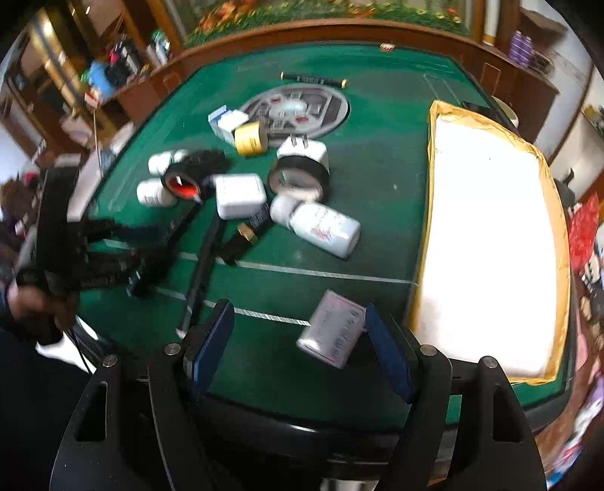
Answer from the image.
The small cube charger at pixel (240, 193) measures 4.8 cm across.
